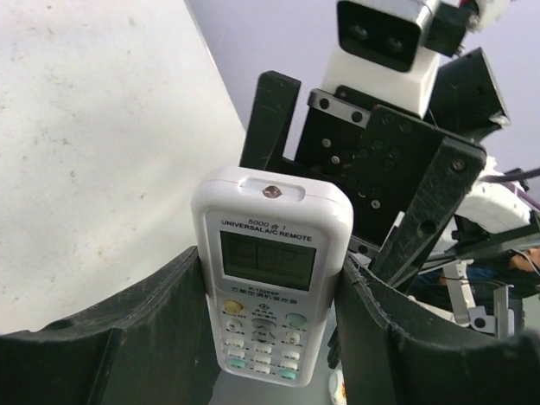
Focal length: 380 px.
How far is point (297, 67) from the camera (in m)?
0.730
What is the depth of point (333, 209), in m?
0.106
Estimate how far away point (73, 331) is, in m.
0.067
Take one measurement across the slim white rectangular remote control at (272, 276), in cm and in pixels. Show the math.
Physical size ≈ 4.6 cm
Opposite edges: (201, 263), (334, 289)
Size in pixels = sqrt((334 - 201)^2 + (289 - 263)^2) = 136 px
